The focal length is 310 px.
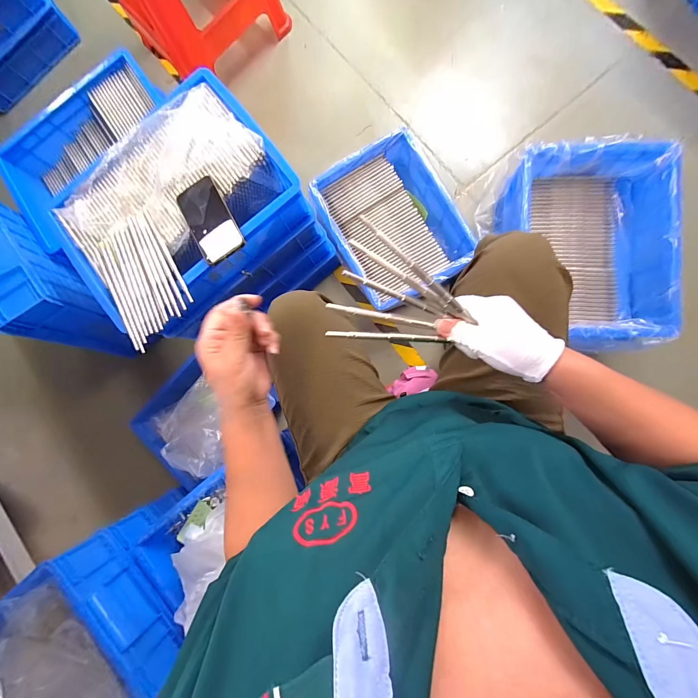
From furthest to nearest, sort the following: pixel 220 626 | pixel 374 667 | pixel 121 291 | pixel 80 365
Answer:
pixel 80 365 > pixel 121 291 > pixel 220 626 > pixel 374 667

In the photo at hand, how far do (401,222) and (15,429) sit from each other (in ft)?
4.832

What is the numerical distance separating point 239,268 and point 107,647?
67.9cm

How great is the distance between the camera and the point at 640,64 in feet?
2.661

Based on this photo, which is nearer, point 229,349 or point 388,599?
point 388,599

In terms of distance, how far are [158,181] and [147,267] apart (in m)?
0.160

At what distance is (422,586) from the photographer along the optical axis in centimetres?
16.0

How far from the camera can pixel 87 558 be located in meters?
0.571

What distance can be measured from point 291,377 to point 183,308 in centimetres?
22.6

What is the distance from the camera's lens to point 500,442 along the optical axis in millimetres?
253

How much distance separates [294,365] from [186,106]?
0.500 metres

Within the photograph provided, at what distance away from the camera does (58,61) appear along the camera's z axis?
106.8cm

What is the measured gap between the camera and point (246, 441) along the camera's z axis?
343 mm

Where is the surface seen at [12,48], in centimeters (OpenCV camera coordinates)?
(-107.4, -95.8, 98.3)

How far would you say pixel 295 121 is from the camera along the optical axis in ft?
3.099

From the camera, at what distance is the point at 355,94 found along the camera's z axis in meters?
0.937

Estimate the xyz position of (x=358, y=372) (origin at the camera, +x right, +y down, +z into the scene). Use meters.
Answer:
(0.014, 0.037, 0.488)

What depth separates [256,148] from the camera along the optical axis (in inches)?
21.04

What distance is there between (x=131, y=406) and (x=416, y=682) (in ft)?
3.965

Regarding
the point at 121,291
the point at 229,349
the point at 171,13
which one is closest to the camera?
the point at 229,349

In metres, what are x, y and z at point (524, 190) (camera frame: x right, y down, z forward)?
(0.381, -0.345, 0.667)

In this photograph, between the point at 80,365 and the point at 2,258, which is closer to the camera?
the point at 2,258

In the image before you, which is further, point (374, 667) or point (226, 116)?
point (226, 116)
